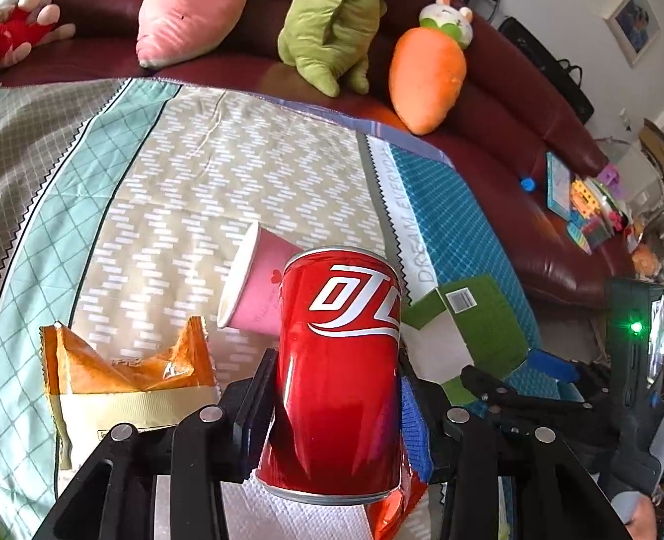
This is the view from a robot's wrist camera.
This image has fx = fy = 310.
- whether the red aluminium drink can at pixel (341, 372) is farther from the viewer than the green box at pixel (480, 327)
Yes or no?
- no
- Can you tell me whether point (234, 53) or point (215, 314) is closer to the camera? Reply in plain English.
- Point (215, 314), it seems.
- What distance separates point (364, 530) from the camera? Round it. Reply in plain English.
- 0.14 m or so.
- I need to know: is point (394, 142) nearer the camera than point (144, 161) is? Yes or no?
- no
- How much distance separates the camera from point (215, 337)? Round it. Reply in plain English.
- Looks like 0.20 m.
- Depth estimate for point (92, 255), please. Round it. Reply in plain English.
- 0.19 m or so.
